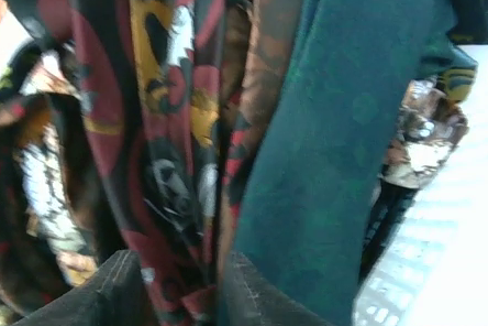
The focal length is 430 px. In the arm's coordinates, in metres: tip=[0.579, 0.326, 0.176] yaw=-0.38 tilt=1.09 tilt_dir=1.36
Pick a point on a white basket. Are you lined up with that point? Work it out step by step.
White basket: pixel (459, 267)
Going straight down, the gripper lands at: (209, 265)
Error right in the image ≈ 0.095 m
Error up in the image ≈ -0.004 m
Image right, in the arm's axes = (cos(yaw), sin(yaw)) = (cos(-0.38), sin(-0.38)) = (0.929, -0.371)
Image up, in the arm's axes = (-sin(yaw), cos(yaw)) = (0.371, 0.929)
Move = error right · image right + error up · image up = 0.095 · (0.929, -0.371) + (-0.004) · (0.371, 0.929) = (0.087, -0.039) m
New position = tip + move = (0.579, 0.326) + (0.087, -0.039) = (0.666, 0.287) m
Length of the move = √(0.087² + (-0.039)²) = 0.095 m
Lined up (within 0.02 m)? 0.095 ≥ 0.02, so no
